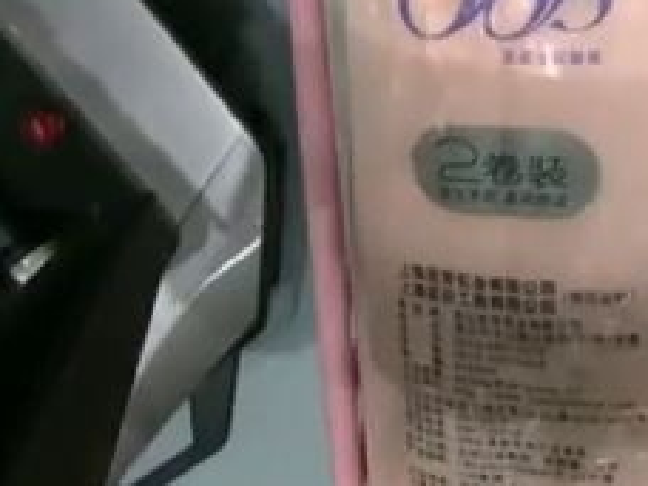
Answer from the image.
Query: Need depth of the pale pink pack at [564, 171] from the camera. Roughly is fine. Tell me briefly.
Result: It's roughly 12 cm from the lens.
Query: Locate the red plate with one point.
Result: This photo doesn't show any red plate.
